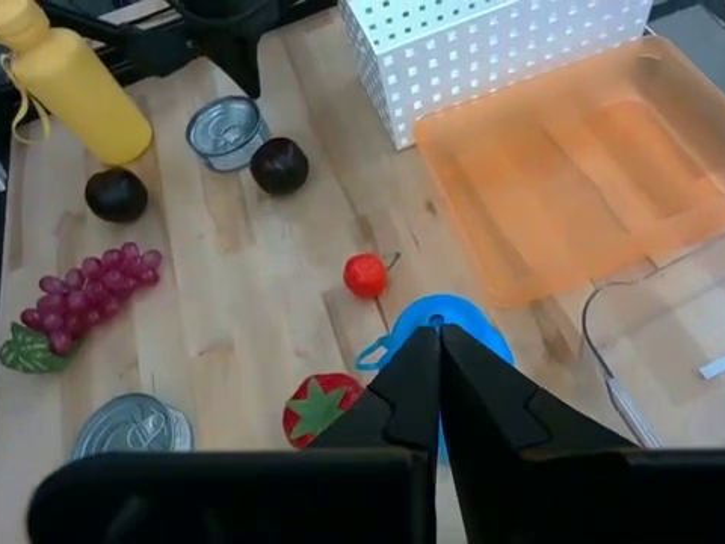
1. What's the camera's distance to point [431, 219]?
roughly 46.9 centimetres
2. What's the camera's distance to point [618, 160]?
roughly 45.4 centimetres
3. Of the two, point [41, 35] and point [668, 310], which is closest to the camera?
point [668, 310]
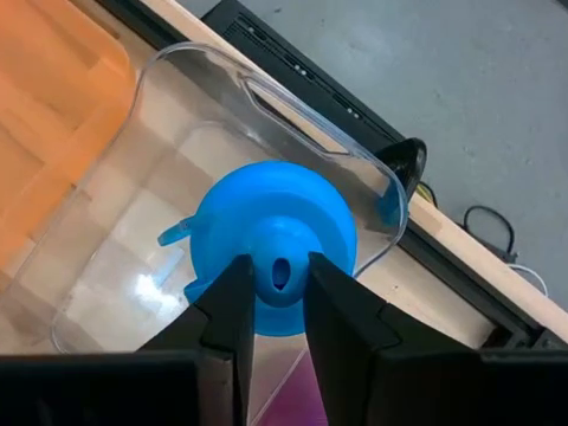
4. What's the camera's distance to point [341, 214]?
roughly 12.3 centimetres
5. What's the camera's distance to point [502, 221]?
roughly 123.4 centimetres
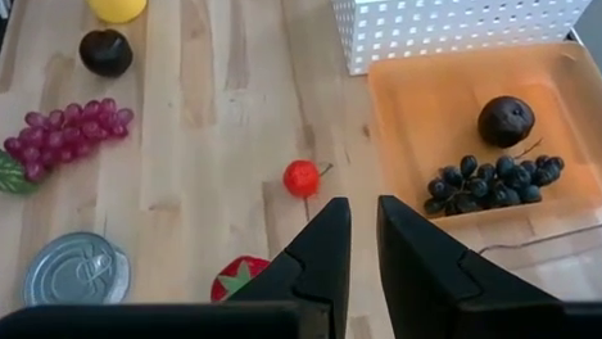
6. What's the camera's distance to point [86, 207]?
roughly 46.3 centimetres
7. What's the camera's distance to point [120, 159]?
roughly 48.5 centimetres
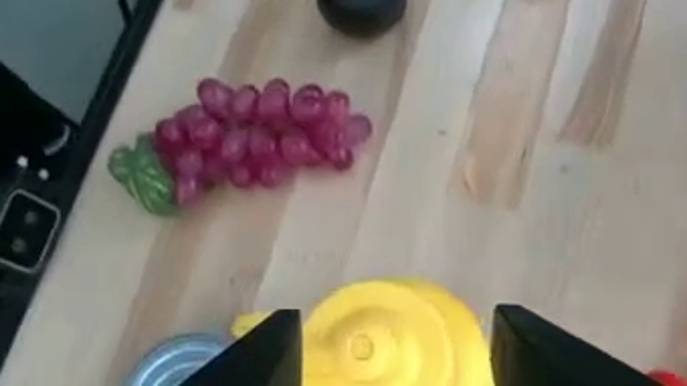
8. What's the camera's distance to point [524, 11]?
roughly 42.4 centimetres
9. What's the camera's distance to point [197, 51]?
roughly 45.6 centimetres
